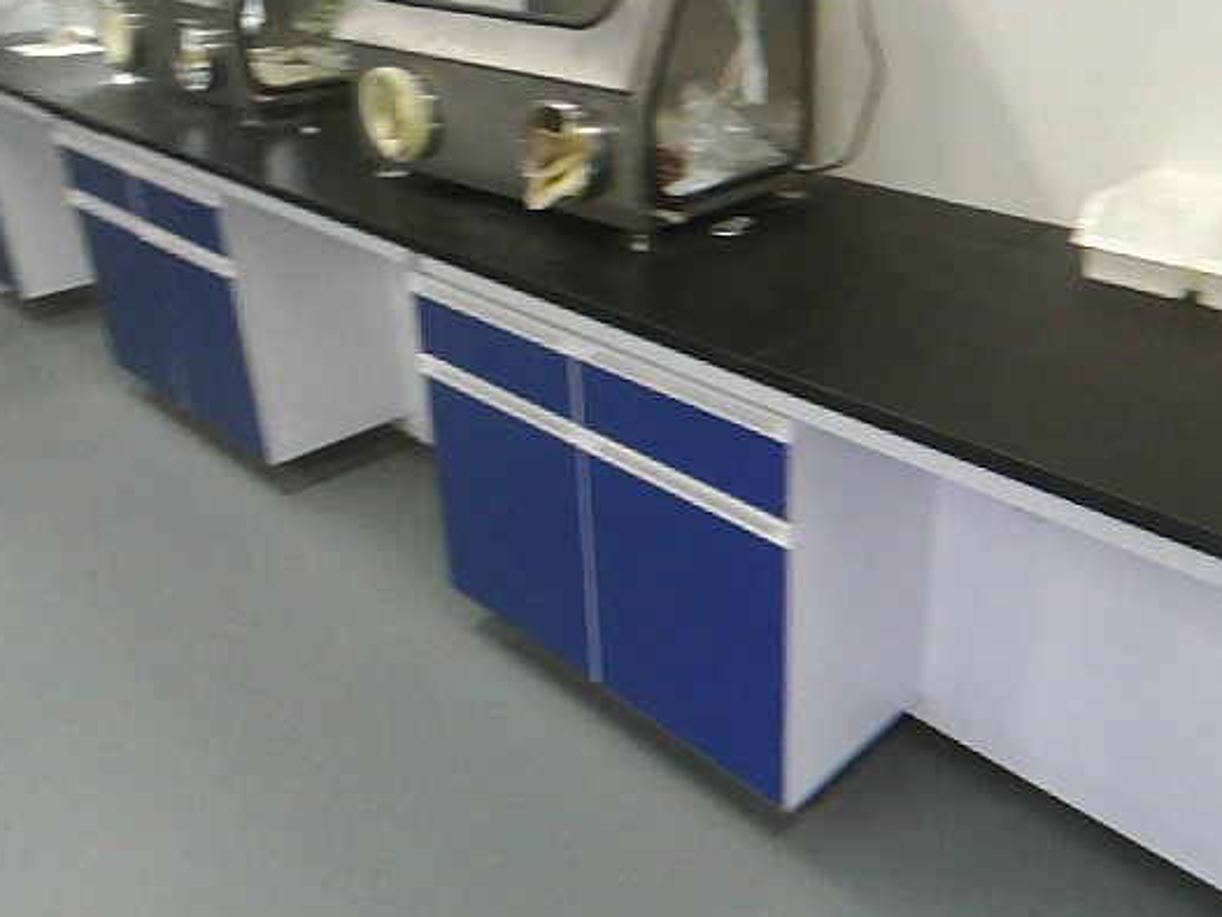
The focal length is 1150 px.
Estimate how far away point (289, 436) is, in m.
2.594
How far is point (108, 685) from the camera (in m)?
2.050
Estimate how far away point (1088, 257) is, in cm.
155.7
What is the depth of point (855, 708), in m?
1.716
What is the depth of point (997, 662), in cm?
171.0
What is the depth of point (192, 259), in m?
2.426
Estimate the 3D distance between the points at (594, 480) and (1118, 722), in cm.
81.3
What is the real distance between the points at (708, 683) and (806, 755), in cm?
17.7
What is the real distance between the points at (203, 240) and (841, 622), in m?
1.566
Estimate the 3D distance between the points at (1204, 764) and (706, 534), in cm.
72.6
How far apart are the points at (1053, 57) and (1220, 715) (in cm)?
98.4
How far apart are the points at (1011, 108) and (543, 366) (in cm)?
84.3
